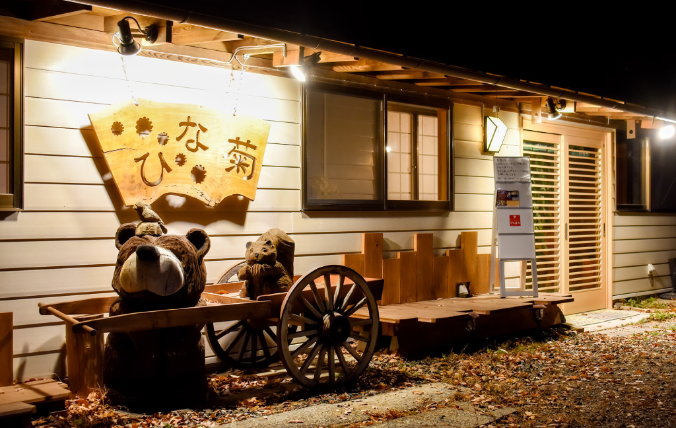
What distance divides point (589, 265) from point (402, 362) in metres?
5.06

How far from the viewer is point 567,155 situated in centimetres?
866

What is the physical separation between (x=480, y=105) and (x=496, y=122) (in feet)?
1.10

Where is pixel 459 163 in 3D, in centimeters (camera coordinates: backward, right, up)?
(-751, 166, 69)

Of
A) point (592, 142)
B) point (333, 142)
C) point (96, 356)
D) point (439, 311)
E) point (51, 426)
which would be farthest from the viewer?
point (592, 142)

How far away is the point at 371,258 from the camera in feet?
21.5

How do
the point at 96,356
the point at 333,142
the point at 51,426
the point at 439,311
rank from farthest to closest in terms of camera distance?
1. the point at 333,142
2. the point at 439,311
3. the point at 96,356
4. the point at 51,426

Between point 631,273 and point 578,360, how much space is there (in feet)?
16.1

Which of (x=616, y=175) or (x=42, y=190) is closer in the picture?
(x=42, y=190)

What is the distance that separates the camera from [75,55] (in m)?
4.76

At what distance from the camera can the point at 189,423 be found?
3863 mm

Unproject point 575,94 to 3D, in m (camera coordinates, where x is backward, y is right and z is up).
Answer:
(-7.20, 3.11, 1.57)

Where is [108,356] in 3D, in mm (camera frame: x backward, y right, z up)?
(-4008, -1675, -1039)

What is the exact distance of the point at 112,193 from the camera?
491 cm

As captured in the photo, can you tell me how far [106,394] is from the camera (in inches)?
159

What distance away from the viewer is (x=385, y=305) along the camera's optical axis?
6.54 metres

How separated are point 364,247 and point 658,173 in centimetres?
712

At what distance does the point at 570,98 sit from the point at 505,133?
980 mm

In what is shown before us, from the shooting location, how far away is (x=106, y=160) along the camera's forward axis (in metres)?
4.76

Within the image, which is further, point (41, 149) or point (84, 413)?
point (41, 149)

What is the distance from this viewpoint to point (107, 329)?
3.50 m

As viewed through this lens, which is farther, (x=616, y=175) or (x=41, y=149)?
(x=616, y=175)

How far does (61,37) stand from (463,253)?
533 centimetres
